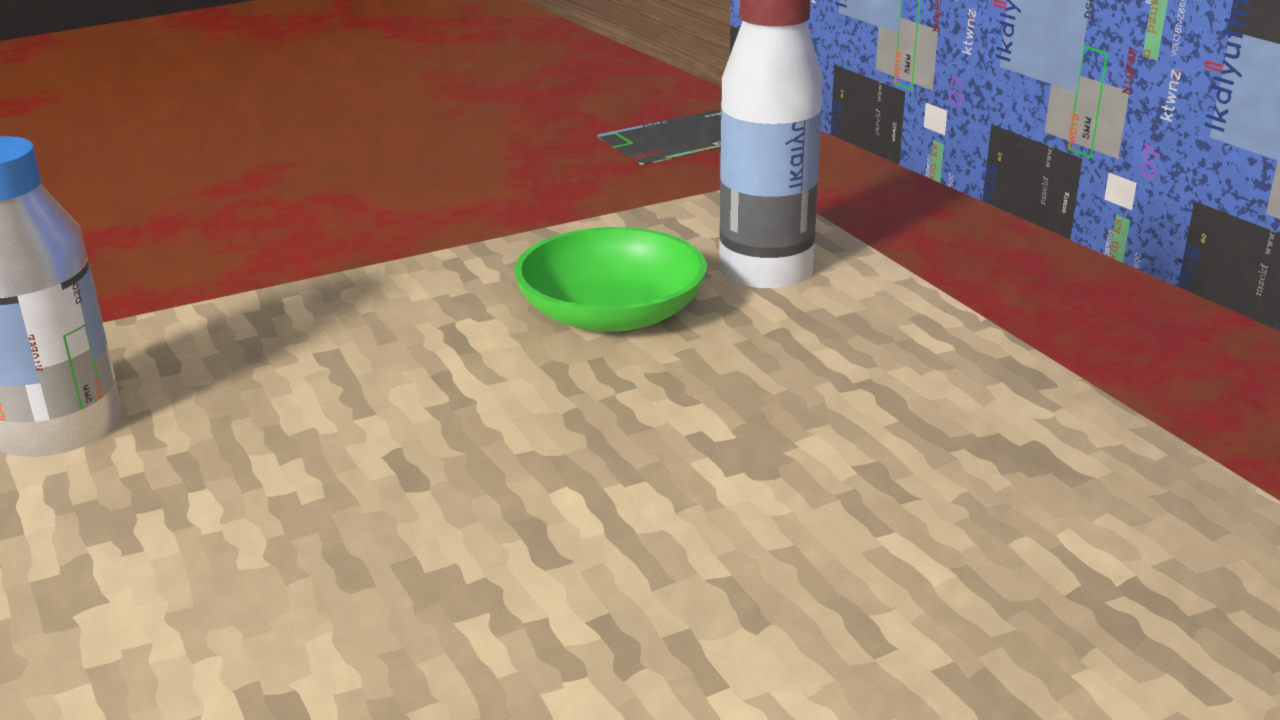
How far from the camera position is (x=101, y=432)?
524 mm

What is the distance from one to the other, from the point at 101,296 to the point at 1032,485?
0.415 m

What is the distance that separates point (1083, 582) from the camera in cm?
44.1

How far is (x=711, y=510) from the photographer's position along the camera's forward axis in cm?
47.8

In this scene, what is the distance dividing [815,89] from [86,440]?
32.5 cm

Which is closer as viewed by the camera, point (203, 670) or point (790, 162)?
point (203, 670)

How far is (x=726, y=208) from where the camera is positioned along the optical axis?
0.621 meters

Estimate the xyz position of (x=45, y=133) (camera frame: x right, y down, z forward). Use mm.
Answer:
(-352, -134, 822)

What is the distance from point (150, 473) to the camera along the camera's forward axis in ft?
1.650

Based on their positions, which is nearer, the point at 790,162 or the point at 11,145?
the point at 11,145

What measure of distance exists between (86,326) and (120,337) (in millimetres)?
91

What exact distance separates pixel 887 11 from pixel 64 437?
85.1 cm

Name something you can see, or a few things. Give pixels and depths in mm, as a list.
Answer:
- bottle (770, 147): 595 mm

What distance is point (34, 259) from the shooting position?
48.1 centimetres

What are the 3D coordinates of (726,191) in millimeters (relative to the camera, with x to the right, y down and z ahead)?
(38, -75, 618)

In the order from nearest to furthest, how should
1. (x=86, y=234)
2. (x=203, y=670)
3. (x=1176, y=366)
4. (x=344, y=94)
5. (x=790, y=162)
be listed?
(x=203, y=670) → (x=1176, y=366) → (x=790, y=162) → (x=86, y=234) → (x=344, y=94)

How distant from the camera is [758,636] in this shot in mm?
420

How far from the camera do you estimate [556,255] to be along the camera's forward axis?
0.626 m
